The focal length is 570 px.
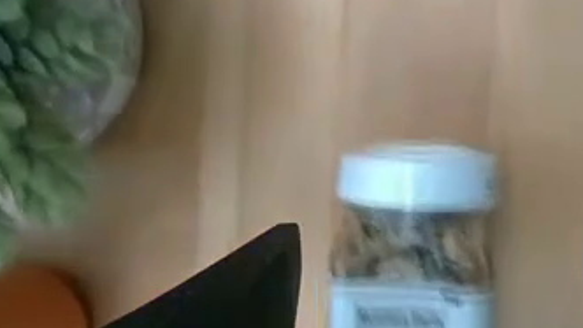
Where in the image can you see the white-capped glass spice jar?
(411, 279)

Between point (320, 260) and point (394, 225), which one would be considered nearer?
point (394, 225)

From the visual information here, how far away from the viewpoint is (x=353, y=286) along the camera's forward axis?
14.3 centimetres

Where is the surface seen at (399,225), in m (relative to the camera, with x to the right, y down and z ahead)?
(0.027, 0.015, 0.140)

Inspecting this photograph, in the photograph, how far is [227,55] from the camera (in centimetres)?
19.1

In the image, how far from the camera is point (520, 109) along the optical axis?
16.6 centimetres

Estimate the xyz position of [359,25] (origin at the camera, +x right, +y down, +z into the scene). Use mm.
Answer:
(22, -44, 178)

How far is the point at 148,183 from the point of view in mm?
204

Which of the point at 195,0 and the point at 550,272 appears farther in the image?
the point at 195,0

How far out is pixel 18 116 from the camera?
112 millimetres

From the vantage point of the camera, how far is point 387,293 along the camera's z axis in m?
0.14

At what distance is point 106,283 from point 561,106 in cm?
16.5

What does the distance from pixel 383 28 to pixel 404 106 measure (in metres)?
0.03

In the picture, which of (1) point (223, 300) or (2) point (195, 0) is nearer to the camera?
(1) point (223, 300)

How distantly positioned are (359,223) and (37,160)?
2.87 inches

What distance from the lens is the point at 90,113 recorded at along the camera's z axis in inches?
6.70

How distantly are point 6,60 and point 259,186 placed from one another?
3.76 inches

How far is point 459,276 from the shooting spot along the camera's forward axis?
0.14 meters
